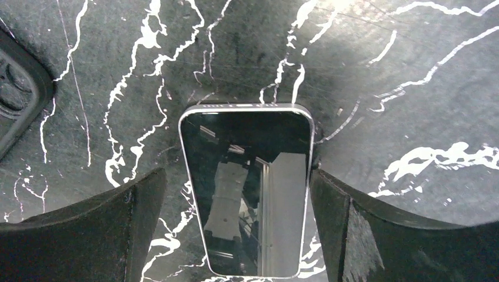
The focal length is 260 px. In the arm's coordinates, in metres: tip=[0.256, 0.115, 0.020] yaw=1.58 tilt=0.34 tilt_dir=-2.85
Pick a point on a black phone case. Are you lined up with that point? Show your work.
Black phone case: at (16, 59)
Spot straight below the gripper: (237, 169)
Error right in the picture ≈ -0.105 m
Error up in the picture ≈ 0.064 m
Picture right, in the arm's axes = (cos(yaw), sin(yaw)) = (cos(1.58), sin(1.58)) = (-0.009, 1.000)
Picture up, in the arm's axes = (-sin(yaw), cos(yaw)) = (-1.000, -0.009)
Move = error right · picture right + error up · picture up = -0.105 · (-0.009, 1.000) + 0.064 · (-1.000, -0.009) = (-0.063, -0.106) m
Goal = tip + move = (0.256, 0.115) + (-0.063, -0.106) = (0.193, 0.009) m
Length of the move = √((-0.063)² + (-0.106)²) = 0.123 m
Lined up (within 0.02 m)? 0.123 ≥ 0.02, so no
